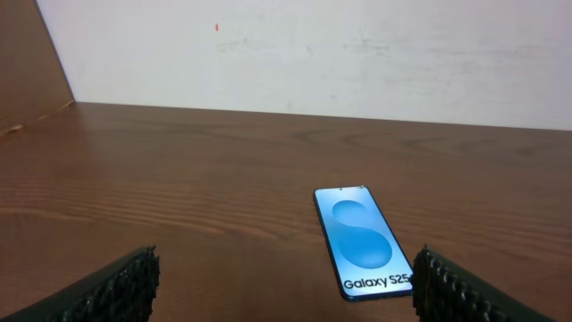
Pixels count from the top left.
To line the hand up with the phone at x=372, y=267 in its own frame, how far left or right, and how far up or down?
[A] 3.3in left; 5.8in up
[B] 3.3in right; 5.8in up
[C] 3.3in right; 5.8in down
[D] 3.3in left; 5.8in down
[C]
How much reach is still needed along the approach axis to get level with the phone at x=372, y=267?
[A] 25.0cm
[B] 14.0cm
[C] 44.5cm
[B]
